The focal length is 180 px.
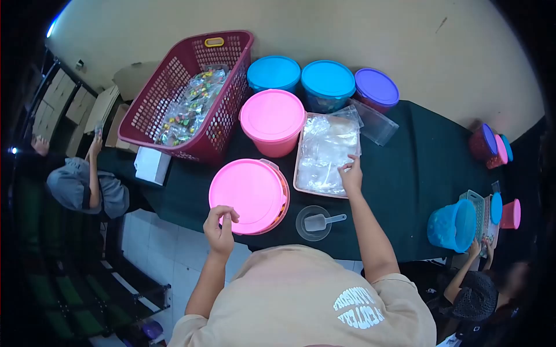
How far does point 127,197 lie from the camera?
72.2 centimetres

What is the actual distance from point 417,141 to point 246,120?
768 millimetres

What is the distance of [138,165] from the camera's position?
771mm

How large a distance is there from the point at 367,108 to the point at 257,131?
450mm

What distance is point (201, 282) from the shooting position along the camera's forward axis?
0.327 m

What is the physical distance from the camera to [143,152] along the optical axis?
759 mm

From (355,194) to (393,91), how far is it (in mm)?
489

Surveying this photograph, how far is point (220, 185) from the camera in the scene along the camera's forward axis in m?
0.476

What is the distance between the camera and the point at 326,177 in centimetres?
63.1

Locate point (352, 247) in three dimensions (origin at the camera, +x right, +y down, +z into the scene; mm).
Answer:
(240, 239, 528)

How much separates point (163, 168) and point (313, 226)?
2.346 ft

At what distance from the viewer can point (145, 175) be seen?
711 mm

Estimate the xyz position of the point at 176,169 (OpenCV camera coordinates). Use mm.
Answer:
(-488, -30, 722)

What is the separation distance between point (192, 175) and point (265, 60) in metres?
0.572

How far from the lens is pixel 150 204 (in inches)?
27.46

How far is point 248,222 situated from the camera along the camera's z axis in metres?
0.455

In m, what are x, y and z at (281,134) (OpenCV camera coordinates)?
(0.000, -0.131, 0.544)
